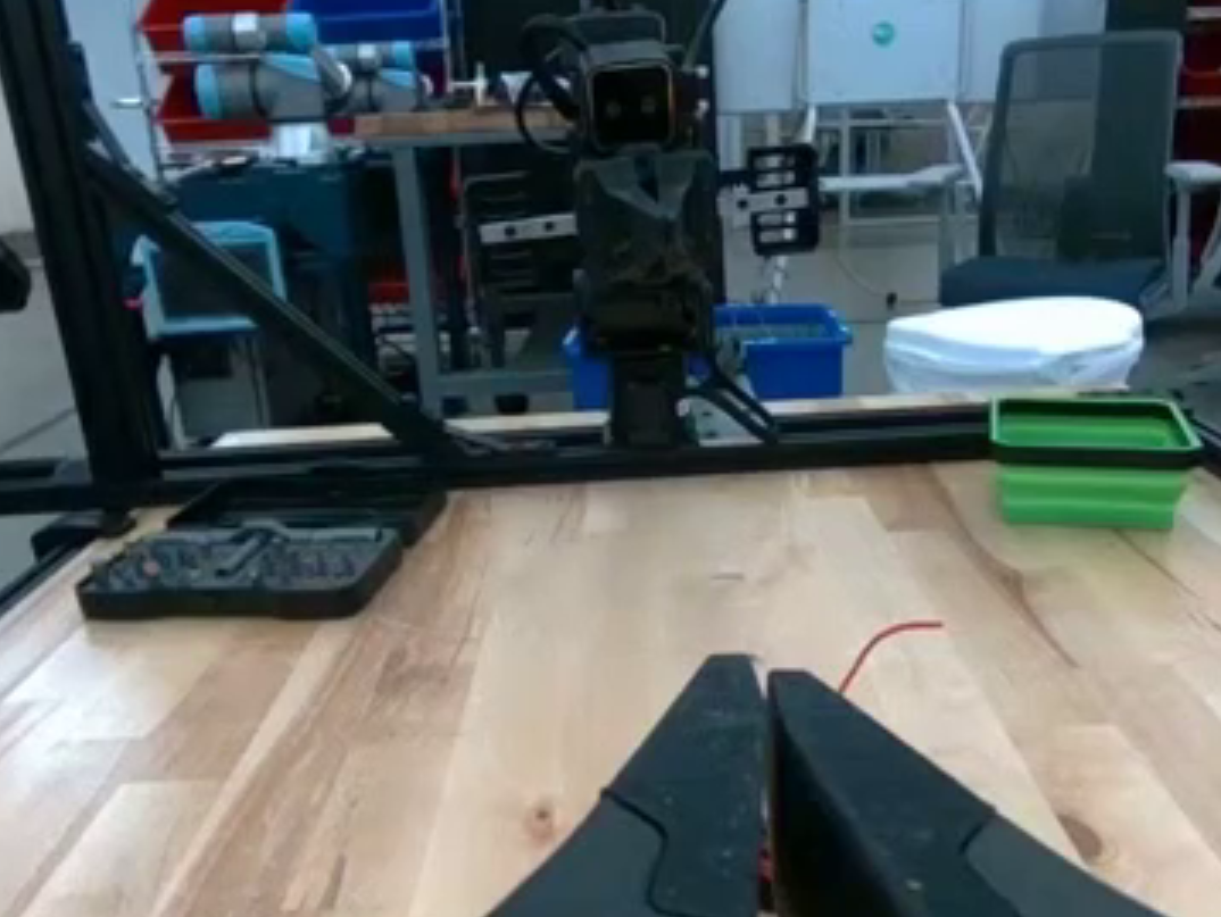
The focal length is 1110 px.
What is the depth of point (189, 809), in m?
0.418
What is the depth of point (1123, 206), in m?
2.837
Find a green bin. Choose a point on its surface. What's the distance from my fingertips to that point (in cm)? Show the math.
Where the fingertips would meet: pixel (767, 709), depth ≈ 10.9 cm
Green bin: pixel (1099, 451), depth ≈ 61.6 cm
Ahead = object depth − fingertip depth = 61.6 − 10.9 = 50.7 cm
Right of the fingertips ≈ 23.5 cm
Down from the fingertips ≈ -5.7 cm
Total distance = √(ahead² + right² + down²) = √(50.7² + 23.5² + (-5.7)²) = 56.2 cm
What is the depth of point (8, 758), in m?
0.459
